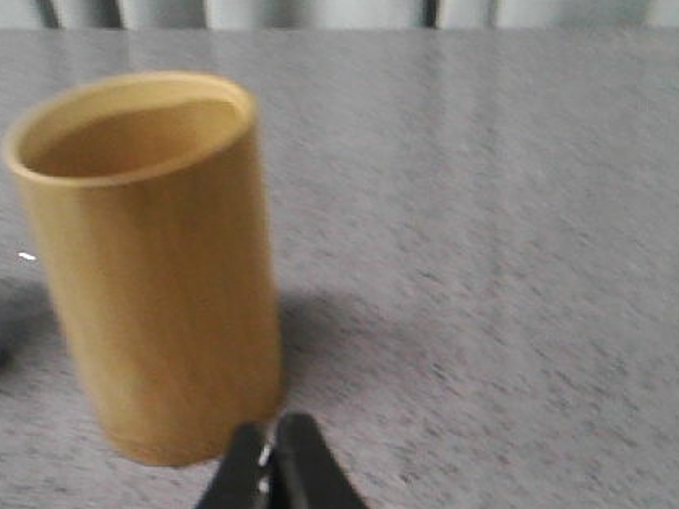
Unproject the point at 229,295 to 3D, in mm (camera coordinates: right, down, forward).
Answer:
(-37, 14, 263)

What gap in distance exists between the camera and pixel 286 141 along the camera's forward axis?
514 mm

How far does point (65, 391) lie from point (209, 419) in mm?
86

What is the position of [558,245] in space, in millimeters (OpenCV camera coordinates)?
(107, -4, 405)

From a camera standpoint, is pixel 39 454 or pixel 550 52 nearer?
pixel 39 454

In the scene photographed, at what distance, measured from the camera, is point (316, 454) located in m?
0.099

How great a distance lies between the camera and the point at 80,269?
0.794 feet

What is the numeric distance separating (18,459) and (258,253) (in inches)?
5.19

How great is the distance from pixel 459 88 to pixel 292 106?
0.115m

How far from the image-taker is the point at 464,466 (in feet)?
0.974

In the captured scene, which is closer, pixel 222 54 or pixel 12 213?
pixel 12 213

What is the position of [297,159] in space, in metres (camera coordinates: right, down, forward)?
(-0.026, -0.059, 0.495)

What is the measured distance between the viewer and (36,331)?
36.9 centimetres

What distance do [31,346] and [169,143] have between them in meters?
0.131

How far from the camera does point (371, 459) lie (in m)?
0.300

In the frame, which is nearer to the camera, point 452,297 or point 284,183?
point 452,297

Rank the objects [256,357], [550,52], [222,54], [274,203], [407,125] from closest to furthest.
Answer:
1. [256,357]
2. [274,203]
3. [407,125]
4. [550,52]
5. [222,54]

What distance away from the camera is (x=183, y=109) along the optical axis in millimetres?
291

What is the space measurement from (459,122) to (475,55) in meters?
0.105

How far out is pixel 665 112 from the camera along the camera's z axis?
51.2cm

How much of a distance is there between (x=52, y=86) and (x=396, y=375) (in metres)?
0.415

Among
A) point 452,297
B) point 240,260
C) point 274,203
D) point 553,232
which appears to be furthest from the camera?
point 274,203

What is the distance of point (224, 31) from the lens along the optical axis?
26.92 inches
